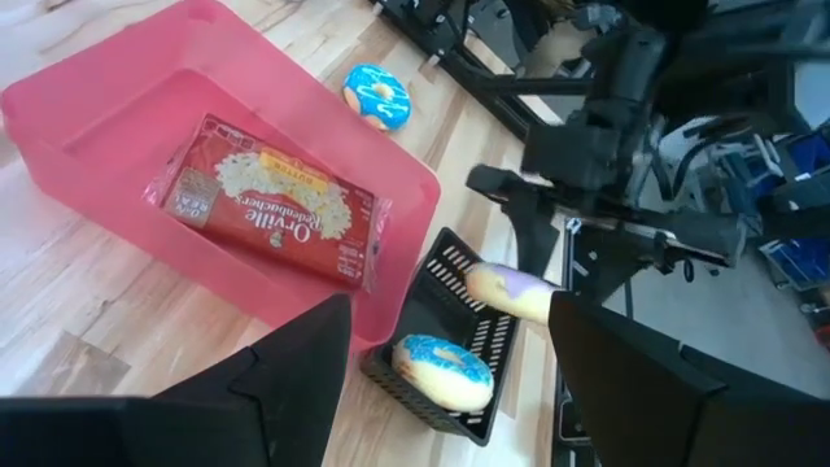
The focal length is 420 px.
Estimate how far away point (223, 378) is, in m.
0.062
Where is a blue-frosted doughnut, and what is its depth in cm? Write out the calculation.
Position in the image: (444, 367)
Opposite edges: (401, 338), (488, 404)
Span in pixels = sqrt((488 - 401)^2 + (404 - 338)^2) = 109 px
Physical span: about 8.1 cm
Depth = focal length * physical span / span in pixels = 420 * 8.1 / 109 = 31.2 cm
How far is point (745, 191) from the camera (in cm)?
326.7
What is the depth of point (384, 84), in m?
0.485
